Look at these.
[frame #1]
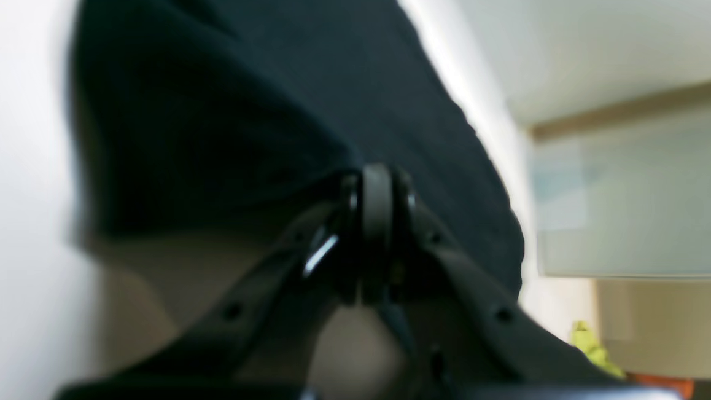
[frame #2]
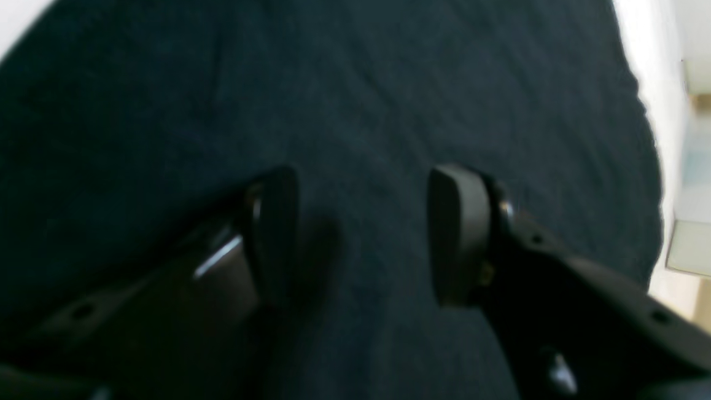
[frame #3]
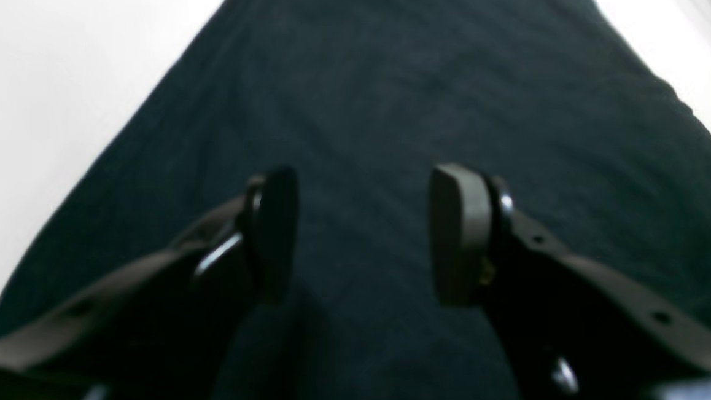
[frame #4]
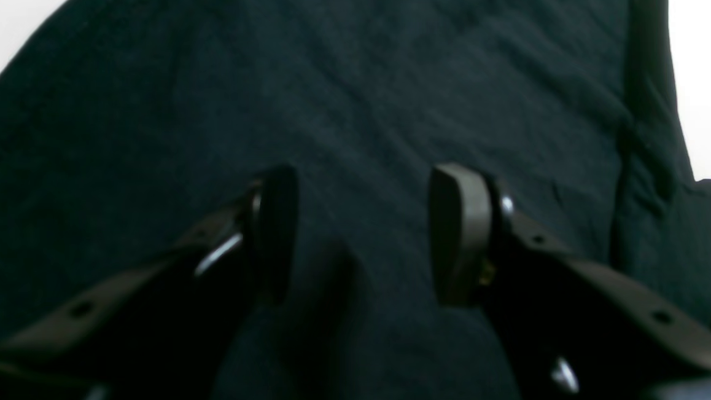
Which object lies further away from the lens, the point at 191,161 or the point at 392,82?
The point at 392,82.
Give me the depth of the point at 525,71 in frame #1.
66.8cm.
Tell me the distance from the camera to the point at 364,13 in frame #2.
14.6cm.
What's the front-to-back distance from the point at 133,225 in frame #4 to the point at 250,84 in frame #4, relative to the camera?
2.2cm.
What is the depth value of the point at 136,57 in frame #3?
17.5cm.
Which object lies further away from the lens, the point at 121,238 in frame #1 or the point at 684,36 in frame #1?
The point at 684,36 in frame #1.
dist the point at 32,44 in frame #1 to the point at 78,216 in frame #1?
7.5cm.
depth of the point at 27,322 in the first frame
12.8cm.
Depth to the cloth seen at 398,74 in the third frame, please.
22.9cm.
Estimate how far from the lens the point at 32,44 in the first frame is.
14.4cm.
